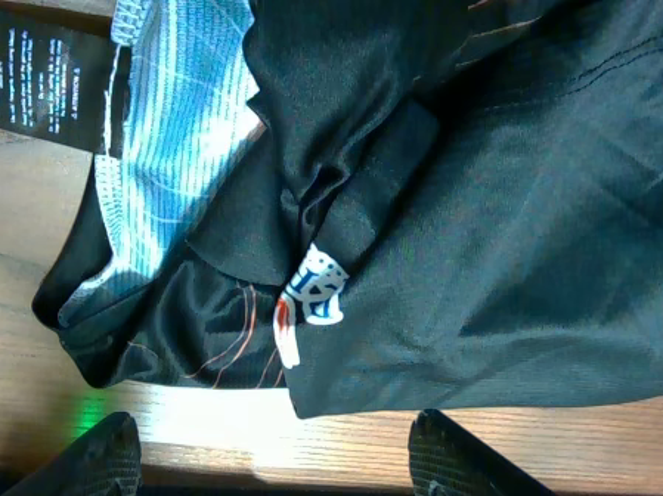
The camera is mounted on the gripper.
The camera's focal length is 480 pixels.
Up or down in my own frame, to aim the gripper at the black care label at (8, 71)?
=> It's up in the gripper's frame.
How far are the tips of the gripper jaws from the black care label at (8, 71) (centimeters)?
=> Approximately 11.2 centimeters.
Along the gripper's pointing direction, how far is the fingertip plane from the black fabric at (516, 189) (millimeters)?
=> 59 millimeters in the pointing direction.
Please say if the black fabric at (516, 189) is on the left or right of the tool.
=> Right, as far as I can tell.
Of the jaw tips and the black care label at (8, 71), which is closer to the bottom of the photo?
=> The jaw tips are closer to the bottom edge than the black care label at (8, 71).
